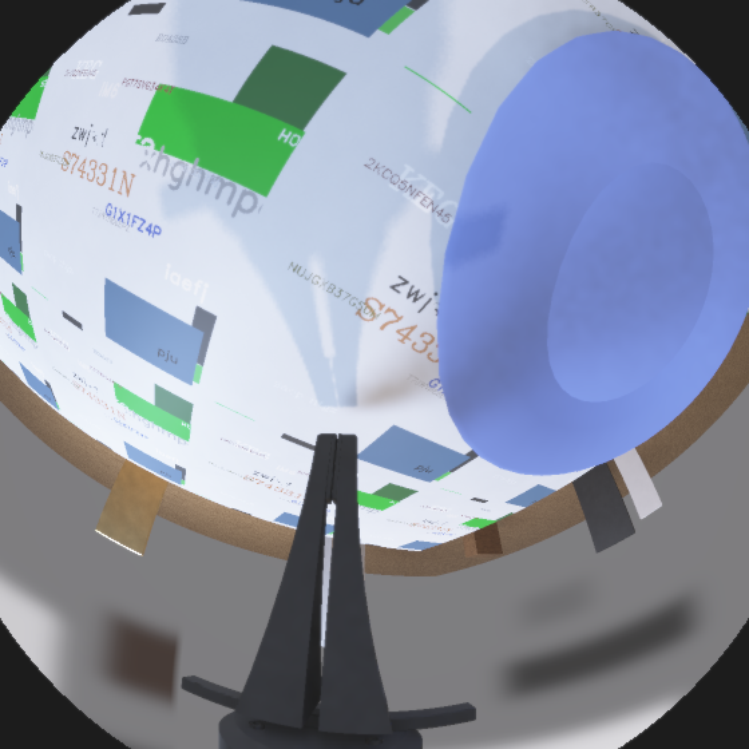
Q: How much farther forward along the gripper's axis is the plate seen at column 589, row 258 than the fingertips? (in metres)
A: Around 0.011 metres
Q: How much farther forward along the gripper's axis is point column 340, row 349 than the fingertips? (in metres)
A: Around 0.014 metres
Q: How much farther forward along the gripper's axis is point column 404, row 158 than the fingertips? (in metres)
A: Around 0.015 metres
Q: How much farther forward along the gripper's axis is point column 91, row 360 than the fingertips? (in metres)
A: Around 0.013 metres
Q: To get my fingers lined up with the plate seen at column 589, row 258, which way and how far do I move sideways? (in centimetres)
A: Right 9.8 centimetres
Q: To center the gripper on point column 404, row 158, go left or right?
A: Right
